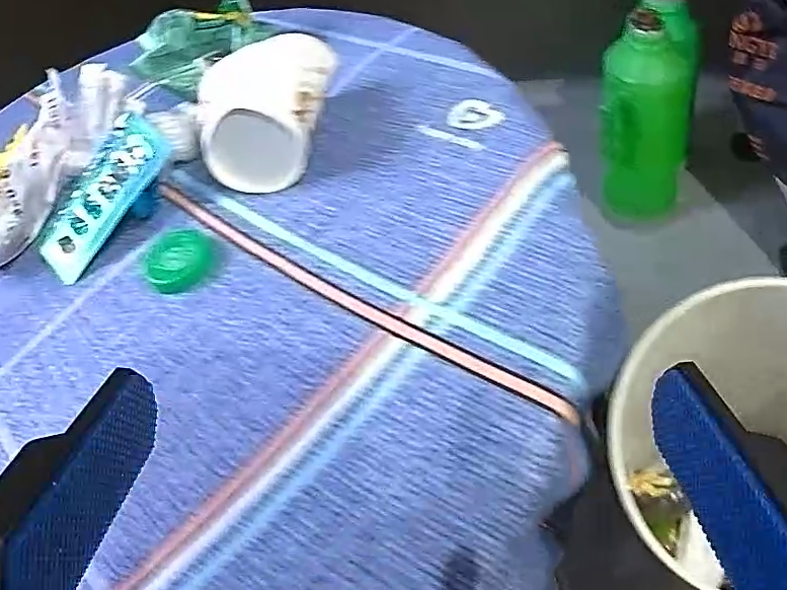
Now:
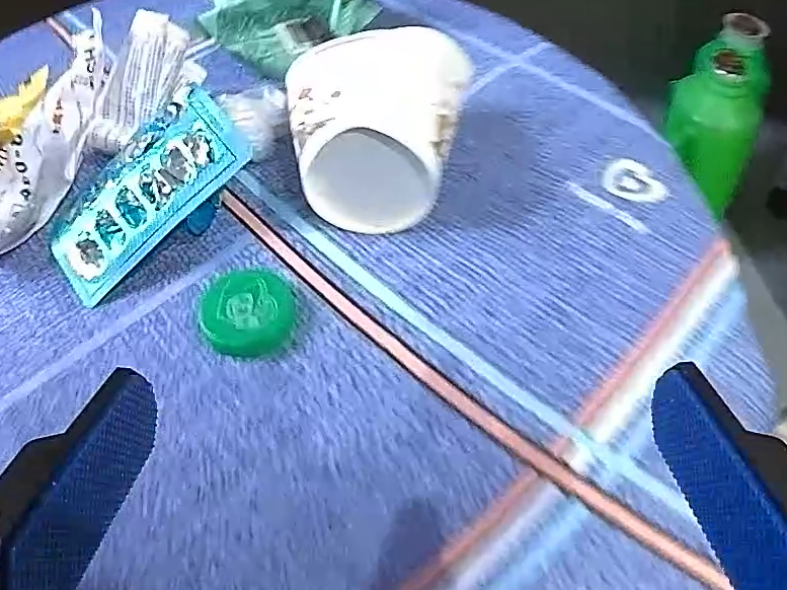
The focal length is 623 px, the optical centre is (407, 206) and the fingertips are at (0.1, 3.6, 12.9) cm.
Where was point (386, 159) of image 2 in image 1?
[261, 131]
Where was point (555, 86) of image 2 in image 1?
[417, 59]
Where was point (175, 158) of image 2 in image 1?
[120, 165]
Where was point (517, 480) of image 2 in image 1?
[369, 337]
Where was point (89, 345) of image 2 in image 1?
[70, 309]
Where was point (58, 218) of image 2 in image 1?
[44, 230]
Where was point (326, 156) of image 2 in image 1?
[221, 138]
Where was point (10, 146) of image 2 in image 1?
[1, 181]
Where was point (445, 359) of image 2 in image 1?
[318, 265]
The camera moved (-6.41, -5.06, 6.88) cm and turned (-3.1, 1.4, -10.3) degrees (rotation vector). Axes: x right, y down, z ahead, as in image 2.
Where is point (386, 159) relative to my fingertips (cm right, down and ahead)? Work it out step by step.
Same point in image 1: (261, 131)
Lens distortion: small
Corrected for the turn = (261, 131) rotated by (3.1, -1.4, 10.3) degrees = (263, 69)
Parallax in x = 263 - 386 = -123 px
Pixels from centre = 263 - 407 = -144 px
Depth = (focal length * move right - pixels from centre * move ahead) / parallax = (623 * (-6.41) - (-144) * 6.88) / (-123) = (-3993.43 - (-990.72)) / (-123) = -3002.71 / (-123) = 24.4 cm
Right of the camera = (x - centre x) * depth / focal length = (386 - 407) * 24.4 / 623 = -0.8 cm
Down from the camera = (y - centre y) * depth / focal length = (159 - 206) * 24.4 / 623 = -1.8 cm
From the fingertips = (right, down, depth) - fingertips = (-0.8, -1.8, 24.4) - (0.1, 3.6, 12.9) = (-0.9, -5.4, 11.5) cm
Between the fingers? no
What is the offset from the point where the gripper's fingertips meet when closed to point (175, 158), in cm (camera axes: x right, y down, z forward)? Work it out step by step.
Same point in image 1: (120, 165)
Lens distortion: too large to triangulate
Estimated depth: about 25.0 cm
Right of the camera: about -9.8 cm
Down from the camera: about -2.0 cm
From the fingertips = (right, down, depth) - fingertips = (-9.8, -2.0, 25.0) - (0.1, 3.6, 12.9) = (-9.9, -5.6, 12.1) cm
Between the fingers? no
